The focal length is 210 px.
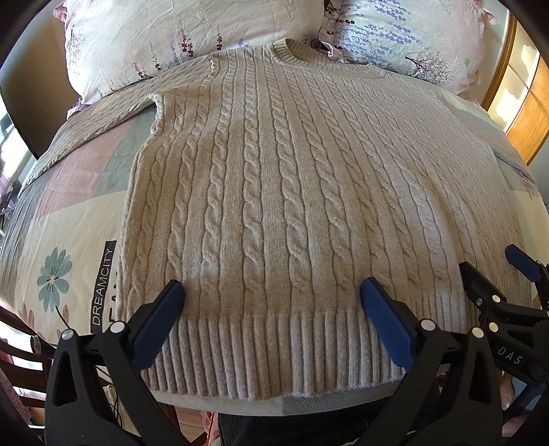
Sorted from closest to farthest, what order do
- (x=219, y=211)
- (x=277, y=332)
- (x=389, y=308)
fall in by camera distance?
(x=389, y=308) < (x=277, y=332) < (x=219, y=211)

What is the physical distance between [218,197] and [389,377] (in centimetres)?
14.8

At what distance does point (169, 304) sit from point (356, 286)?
0.10m

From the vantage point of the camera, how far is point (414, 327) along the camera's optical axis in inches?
2.35

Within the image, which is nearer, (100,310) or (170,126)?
(100,310)

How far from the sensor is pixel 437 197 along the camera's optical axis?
0.410 feet

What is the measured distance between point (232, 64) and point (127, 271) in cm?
33.2

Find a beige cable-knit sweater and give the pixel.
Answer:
(292, 192)

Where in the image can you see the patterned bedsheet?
[69,240]

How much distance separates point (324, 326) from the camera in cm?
9.7

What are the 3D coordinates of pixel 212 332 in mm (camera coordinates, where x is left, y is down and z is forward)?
(29, 53, 95)

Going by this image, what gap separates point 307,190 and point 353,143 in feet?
0.23

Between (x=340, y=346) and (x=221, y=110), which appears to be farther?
(x=221, y=110)

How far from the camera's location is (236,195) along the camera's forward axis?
13.1cm

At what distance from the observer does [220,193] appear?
0.13m

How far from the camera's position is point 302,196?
129 millimetres

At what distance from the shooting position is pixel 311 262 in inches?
4.34

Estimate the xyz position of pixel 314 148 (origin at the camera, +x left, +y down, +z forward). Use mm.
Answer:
(-34, -60, 151)

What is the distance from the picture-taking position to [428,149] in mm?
157
